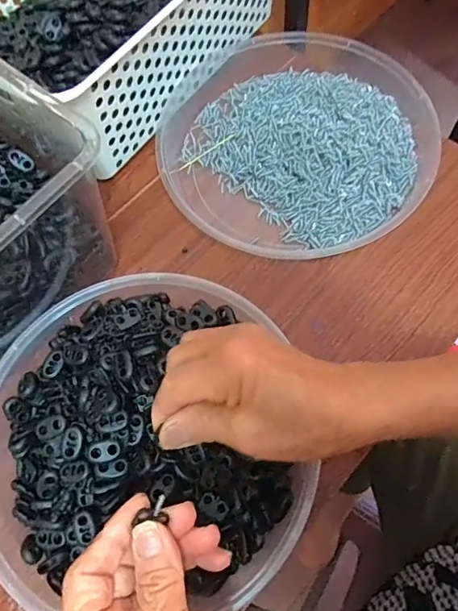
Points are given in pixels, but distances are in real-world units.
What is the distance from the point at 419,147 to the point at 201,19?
0.225 m

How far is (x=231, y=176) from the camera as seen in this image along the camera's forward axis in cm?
43.0

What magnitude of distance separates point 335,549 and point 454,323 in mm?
502

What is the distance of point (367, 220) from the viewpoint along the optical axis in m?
0.394

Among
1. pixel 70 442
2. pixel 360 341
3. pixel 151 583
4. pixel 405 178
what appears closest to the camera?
pixel 151 583

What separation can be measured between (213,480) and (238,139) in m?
0.296

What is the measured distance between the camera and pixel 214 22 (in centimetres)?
43.2

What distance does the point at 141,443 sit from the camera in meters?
0.302

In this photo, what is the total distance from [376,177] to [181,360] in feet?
0.811

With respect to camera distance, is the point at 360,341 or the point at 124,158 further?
the point at 124,158

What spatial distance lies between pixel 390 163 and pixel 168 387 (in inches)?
11.15

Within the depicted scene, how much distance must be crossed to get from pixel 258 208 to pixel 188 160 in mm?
87

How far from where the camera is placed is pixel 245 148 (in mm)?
428

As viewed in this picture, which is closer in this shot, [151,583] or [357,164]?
[151,583]

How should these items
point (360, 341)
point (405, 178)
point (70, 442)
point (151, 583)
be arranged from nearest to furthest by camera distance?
1. point (151, 583)
2. point (70, 442)
3. point (360, 341)
4. point (405, 178)

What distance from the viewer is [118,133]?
16.02 inches

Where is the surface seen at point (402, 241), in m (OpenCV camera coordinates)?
(0.147, -0.054, 0.397)

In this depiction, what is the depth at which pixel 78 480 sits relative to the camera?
0.982 ft

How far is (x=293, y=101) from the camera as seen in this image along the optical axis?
1.402ft

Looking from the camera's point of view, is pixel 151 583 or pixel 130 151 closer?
pixel 151 583

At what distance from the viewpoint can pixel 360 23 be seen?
4.214 feet

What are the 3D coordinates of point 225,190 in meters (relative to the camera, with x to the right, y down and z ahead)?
(-0.003, -0.105, 0.427)

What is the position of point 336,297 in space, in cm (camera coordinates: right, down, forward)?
(8.8, -0.6, 38.5)
